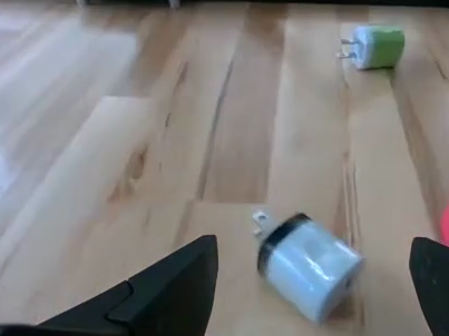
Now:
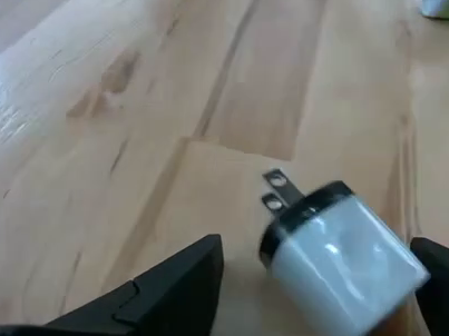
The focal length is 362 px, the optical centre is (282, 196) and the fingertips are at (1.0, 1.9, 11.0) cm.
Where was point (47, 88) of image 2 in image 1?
[89, 184]
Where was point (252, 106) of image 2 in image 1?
[233, 168]
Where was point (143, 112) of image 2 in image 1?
[157, 188]
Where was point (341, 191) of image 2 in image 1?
[302, 219]
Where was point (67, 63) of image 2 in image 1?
[100, 164]
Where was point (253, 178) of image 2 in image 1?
[242, 220]
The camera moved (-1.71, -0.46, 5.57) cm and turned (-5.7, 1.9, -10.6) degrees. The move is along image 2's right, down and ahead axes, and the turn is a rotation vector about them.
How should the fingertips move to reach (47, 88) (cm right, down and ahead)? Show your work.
Match in image 1: (89, 184)
Lens distortion: small
With the camera's turn undone = (89, 184) rotated by (5.7, -1.9, 10.6) degrees = (80, 110)
Disparity in x = 80 - 47 = 33 px
Pixels from centre = 80 - 282 = -202 px
Depth = (focal length · move right - pixels from centre · move ahead) / disparity = (362 · (-1.71) - (-202) · 5.57) / 33 = (-619.02 - (-1125.14)) / 33 = 506.12 / 33 = 15.3 cm
Right of the camera ≈ -10.1 cm
Down from the camera ≈ -4.6 cm
From the fingertips = (right, down, depth) - fingertips = (-10.1, -4.6, 15.3) - (1.0, 1.9, 11.0) = (-11.1, -6.5, 4.3) cm
If I closed now, would that point be between the fingertips? no
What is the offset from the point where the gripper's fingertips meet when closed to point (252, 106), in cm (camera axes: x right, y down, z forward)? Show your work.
Match in image 1: (233, 168)
Lens distortion: small, but the shift is too small to rely on once the turn is undone
Depth by eye ≈ 15.5 cm
Right of the camera = (x - centre x) · depth / focal length = (252 - 282) · 15.5 / 362 = -1.3 cm
Down from the camera = (y - centre y) · depth / focal length = (106 - 196) · 15.5 / 362 = -3.9 cm
From the fingertips = (right, down, depth) - fingertips = (-1.3, -3.9, 15.5) - (1.0, 1.9, 11.0) = (-2.3, -5.8, 4.5) cm
If I closed now, would that point be between the fingertips? no
